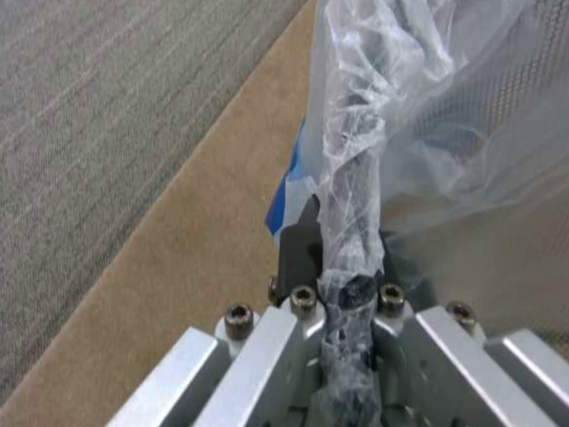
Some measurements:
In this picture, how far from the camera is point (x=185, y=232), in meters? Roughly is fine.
About 0.50m from the camera.
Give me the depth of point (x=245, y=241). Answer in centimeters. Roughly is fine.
Approximately 51cm.
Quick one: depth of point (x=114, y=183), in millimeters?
529mm from the camera.
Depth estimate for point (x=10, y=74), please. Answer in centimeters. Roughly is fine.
About 59cm from the camera.
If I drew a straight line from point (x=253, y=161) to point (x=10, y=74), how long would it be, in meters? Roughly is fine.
I get 0.46m.
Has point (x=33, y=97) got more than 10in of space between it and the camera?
Yes
